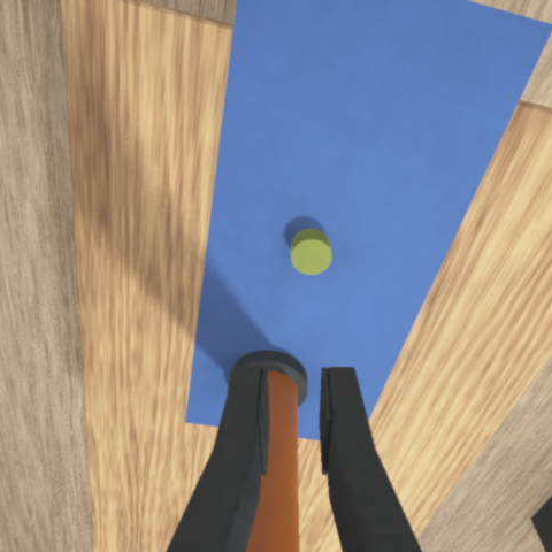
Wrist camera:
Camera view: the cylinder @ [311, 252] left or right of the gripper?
Right.
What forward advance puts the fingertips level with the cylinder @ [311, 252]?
24 cm.
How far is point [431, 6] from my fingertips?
30 cm.
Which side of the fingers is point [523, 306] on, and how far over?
Right: 23 cm.
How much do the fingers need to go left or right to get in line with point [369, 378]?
Right: 8 cm.
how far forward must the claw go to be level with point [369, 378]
26 cm.
